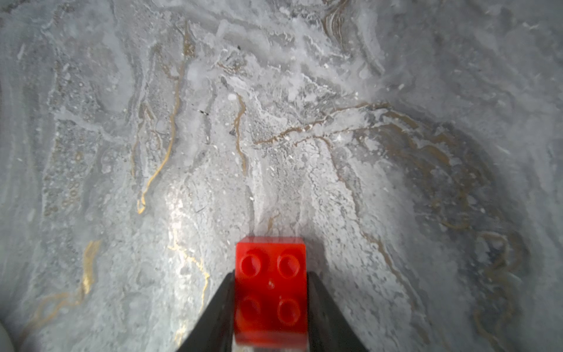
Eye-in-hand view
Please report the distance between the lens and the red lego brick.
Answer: The camera is 0.09 metres from the red lego brick.
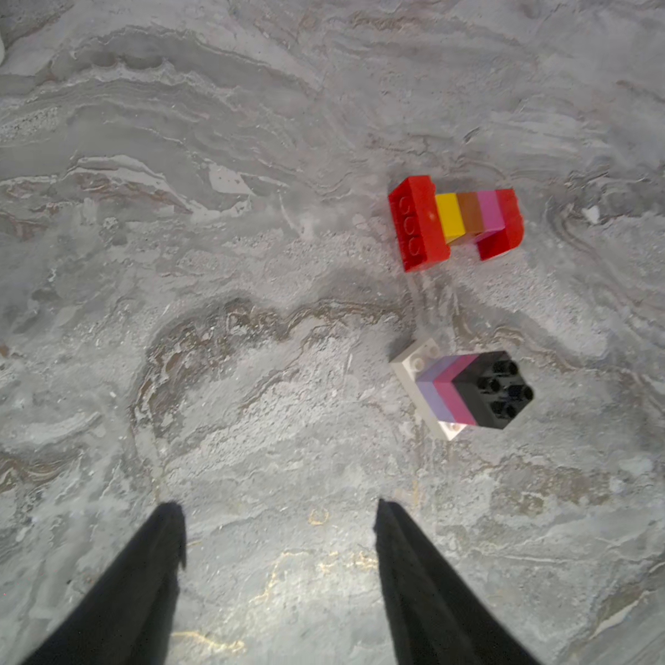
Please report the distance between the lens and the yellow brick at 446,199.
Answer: The camera is 0.29 metres from the yellow brick at 446,199.
